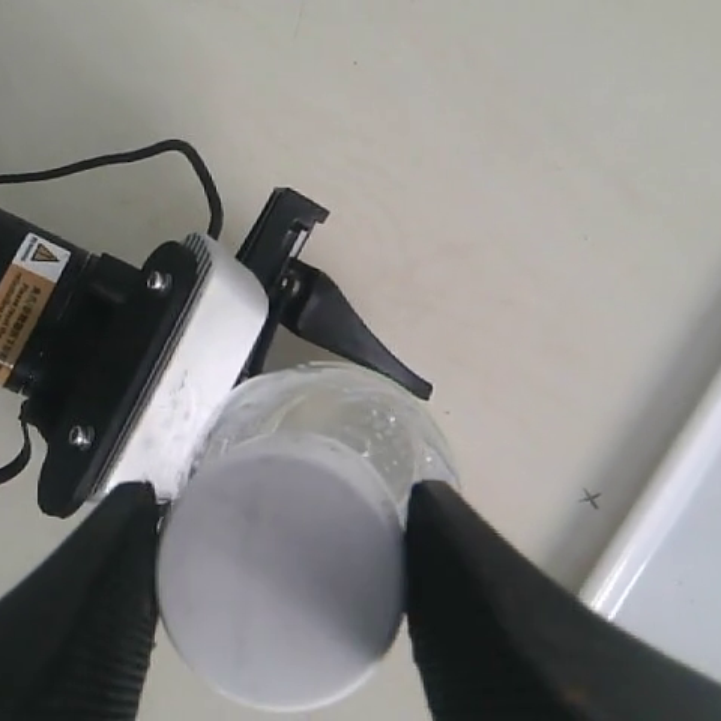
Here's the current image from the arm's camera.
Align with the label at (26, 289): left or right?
left
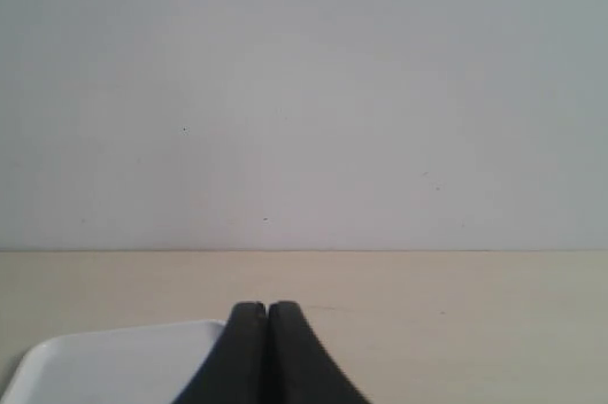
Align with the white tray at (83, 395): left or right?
left
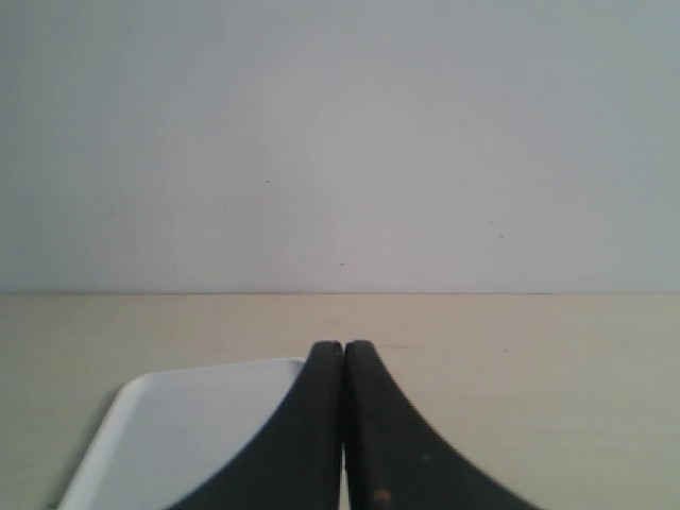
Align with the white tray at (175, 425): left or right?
left
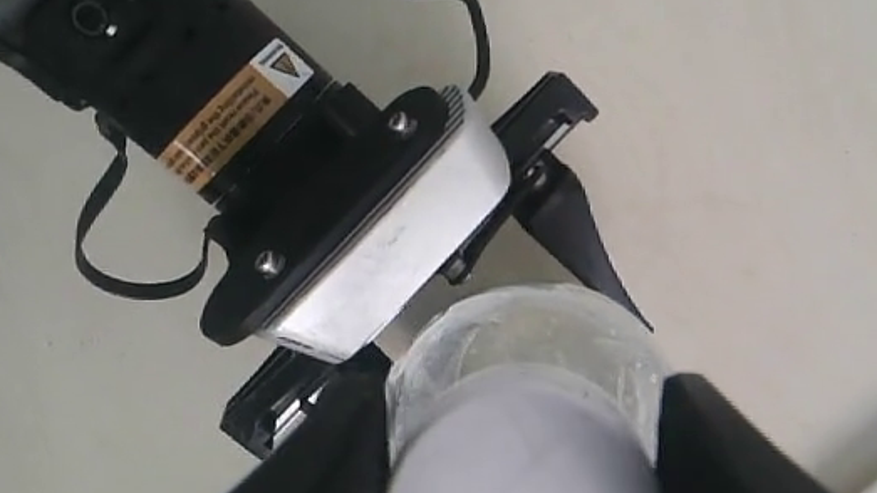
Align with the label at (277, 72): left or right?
left
